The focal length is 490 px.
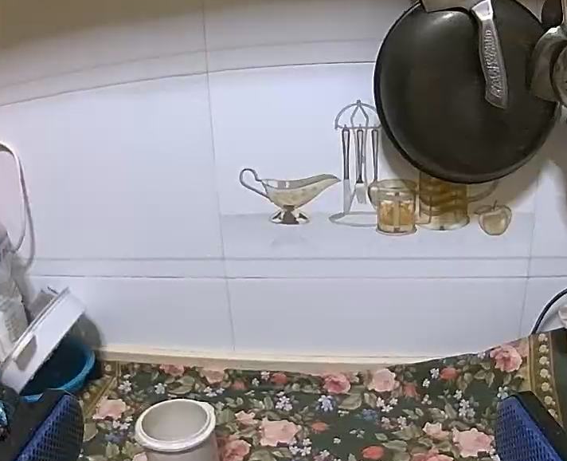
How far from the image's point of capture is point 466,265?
0.656 meters

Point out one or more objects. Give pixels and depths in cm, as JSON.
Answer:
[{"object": "white cup", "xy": [181, 447], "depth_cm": 47.7}]

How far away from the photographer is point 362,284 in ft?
2.258

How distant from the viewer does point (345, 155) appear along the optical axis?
2.097ft

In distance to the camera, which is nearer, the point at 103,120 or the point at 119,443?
the point at 119,443

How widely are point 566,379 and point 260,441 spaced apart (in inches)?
16.12

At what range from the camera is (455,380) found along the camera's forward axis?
2.098ft

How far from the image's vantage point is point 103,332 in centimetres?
78.4

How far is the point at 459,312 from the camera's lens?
26.70 inches

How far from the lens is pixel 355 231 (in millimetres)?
668

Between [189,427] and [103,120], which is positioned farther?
[103,120]

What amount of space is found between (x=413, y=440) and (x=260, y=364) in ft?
0.880

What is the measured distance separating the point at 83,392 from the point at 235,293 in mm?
296

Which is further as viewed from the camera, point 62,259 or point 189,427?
point 62,259

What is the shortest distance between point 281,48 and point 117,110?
249mm

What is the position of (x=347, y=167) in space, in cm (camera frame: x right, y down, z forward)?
(8.4, -8.3, 64.3)

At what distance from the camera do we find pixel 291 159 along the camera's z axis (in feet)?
2.137

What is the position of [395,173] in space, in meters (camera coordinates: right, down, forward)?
(0.147, -0.076, 0.635)
